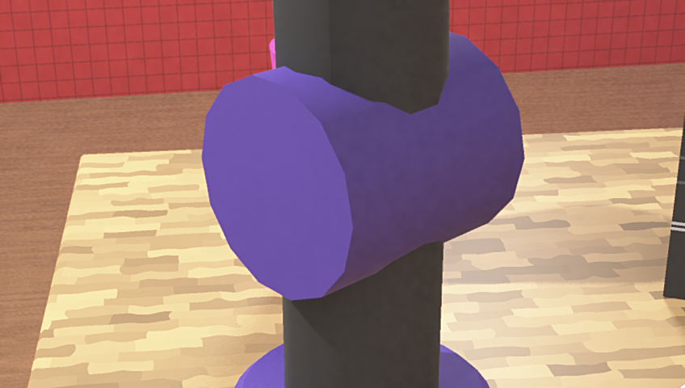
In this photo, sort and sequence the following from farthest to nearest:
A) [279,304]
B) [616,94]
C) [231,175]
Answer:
[616,94] > [279,304] > [231,175]

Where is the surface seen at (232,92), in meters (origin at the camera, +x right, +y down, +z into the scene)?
(-0.033, -0.031, 0.355)

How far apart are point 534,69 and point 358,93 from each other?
355.9 cm

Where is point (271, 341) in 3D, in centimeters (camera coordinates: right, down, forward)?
(-3.1, 6.4, 50.9)

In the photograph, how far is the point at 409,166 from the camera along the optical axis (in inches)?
13.51

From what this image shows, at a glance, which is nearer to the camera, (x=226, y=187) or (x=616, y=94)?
(x=226, y=187)

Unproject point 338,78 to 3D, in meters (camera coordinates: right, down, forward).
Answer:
(-0.001, -0.034, 0.341)

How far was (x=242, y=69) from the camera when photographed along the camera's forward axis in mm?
3652

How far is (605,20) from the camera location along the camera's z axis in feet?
12.48

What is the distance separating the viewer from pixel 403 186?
0.34 m

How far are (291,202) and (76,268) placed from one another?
25.5 cm

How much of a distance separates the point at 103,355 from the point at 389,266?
18.4 centimetres

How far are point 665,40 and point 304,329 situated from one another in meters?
3.69

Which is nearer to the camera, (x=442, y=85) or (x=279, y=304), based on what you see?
(x=442, y=85)

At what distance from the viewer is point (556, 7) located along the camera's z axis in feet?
12.32

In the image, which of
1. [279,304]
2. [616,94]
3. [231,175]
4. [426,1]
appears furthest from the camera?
[616,94]

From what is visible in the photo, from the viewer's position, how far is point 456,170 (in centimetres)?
35.7

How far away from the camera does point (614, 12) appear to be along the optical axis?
379.7cm

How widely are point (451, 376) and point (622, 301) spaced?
0.500 ft

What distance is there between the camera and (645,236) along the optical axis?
0.60 metres

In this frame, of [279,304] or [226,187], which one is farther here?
[279,304]

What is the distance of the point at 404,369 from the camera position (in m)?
0.38

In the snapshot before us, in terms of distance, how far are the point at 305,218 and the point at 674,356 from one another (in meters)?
0.22
